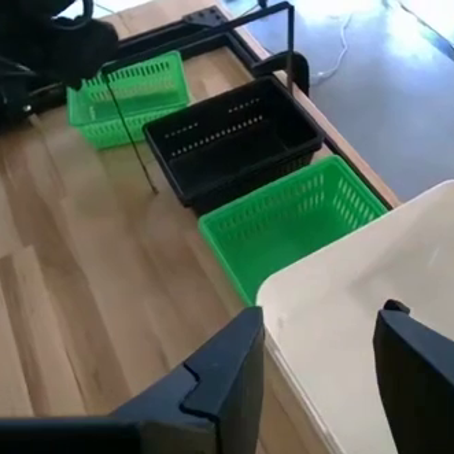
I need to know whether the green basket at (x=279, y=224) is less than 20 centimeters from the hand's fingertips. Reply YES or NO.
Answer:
NO
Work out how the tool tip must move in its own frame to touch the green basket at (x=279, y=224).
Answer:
1.4 centimeters to the left, 8.2 centimeters down, 34.2 centimeters forward
